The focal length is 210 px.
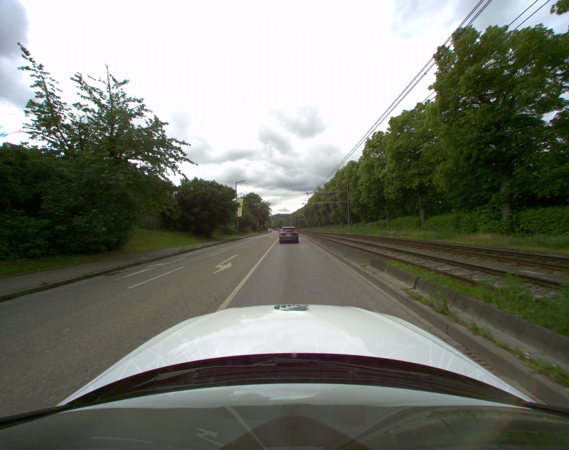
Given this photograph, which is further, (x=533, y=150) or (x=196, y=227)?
(x=196, y=227)

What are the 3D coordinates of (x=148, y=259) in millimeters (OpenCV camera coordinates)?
(-7416, 1882, 11243)

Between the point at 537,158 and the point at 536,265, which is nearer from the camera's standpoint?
the point at 536,265

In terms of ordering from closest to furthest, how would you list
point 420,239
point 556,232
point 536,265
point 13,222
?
point 536,265 → point 13,222 → point 556,232 → point 420,239

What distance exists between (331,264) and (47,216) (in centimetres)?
1384

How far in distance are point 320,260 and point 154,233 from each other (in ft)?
59.3

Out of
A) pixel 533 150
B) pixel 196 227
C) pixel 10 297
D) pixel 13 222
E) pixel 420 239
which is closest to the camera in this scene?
pixel 10 297

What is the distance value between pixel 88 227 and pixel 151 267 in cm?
480

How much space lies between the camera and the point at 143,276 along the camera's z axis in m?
7.25

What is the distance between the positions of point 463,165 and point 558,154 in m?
4.26

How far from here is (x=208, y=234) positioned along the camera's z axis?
2857cm

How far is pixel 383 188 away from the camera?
90.6ft

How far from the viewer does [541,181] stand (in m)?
11.3

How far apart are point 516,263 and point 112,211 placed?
18.1 meters

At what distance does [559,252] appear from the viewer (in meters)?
8.06

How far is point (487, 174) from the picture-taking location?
13.7 m

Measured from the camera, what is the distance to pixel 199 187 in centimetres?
2697

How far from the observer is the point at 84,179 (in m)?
10.2

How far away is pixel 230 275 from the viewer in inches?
257

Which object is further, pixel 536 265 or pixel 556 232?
pixel 556 232

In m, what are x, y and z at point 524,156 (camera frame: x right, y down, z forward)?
(13.08, -3.69, 11.79)

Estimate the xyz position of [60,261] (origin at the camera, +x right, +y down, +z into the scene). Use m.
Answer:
(-10.25, 1.68, 9.58)

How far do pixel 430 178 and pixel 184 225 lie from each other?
28164 mm
